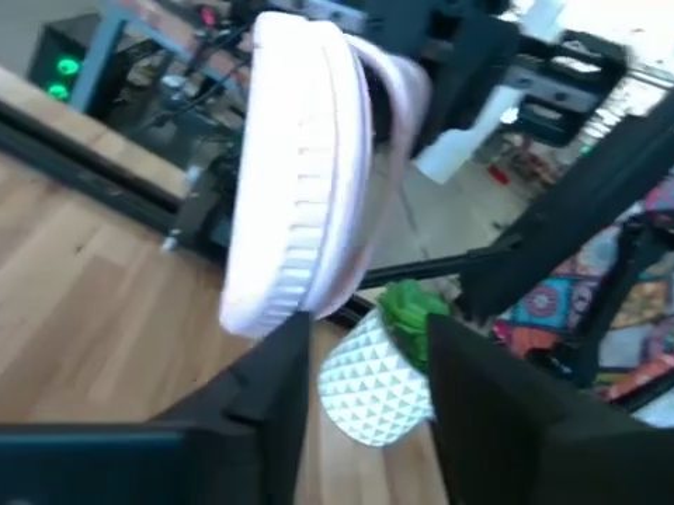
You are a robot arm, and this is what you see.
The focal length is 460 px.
Which sits closer to the camera, point (x=406, y=428) or point (x=141, y=93), in this frame? Tell me briefly.
Point (x=406, y=428) and point (x=141, y=93) differ in depth, and the closer of them is point (x=406, y=428).
I need the actual distance from point (x=555, y=59) to point (x=527, y=236), not the on-screen one. I need it in inches. Roughly is fine. Tell me briefly.
distance from point (x=555, y=59) to point (x=527, y=236) is roughly 15 inches
depth from camera for point (x=445, y=344)
I need it in inches. Roughly is fine. Tell me briefly.
Looking through the camera, point (x=445, y=344) is about 4 inches away.
Depth estimate for point (x=576, y=126), please. I need it in inches. Roughly is fine. Tell me briefly.
From the viewpoint of this photo, point (x=576, y=126) is 9 inches away.
What's the camera depth reading for point (x=555, y=59) (inches)? Roughly is fine. Tell me briefly.
Point (x=555, y=59) sits 10 inches from the camera.
When you look at this photo, can you tell me which of the two, point (x=138, y=317) or point (x=527, y=236), is positioned farther away from the camera that took it? Tell me briefly.
Of point (x=138, y=317) and point (x=527, y=236), the one with the larger depth is point (x=527, y=236).
